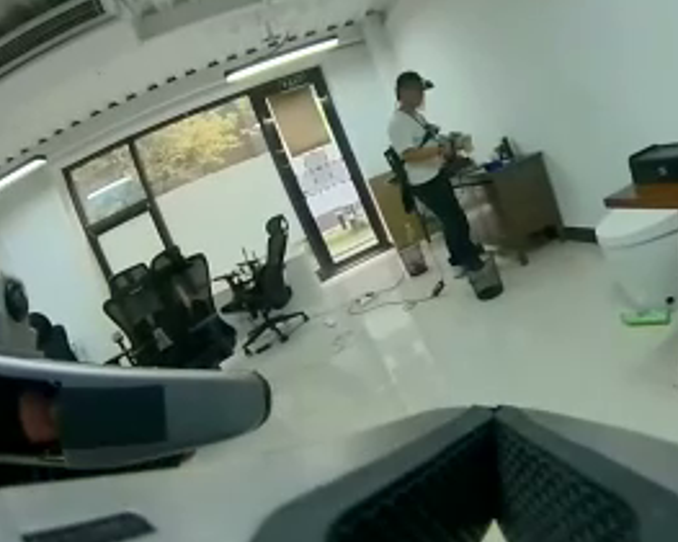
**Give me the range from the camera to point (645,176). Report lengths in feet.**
2.5 ft

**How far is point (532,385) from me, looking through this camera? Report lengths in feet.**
4.7 ft

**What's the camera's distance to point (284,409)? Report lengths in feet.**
7.8 ft

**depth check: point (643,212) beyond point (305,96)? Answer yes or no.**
no

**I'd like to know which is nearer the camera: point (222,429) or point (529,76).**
point (222,429)

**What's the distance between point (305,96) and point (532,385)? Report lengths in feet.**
14.5 ft

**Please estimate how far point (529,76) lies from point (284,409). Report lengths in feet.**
8.5 ft

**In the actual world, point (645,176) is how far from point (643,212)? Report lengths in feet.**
2.1 ft

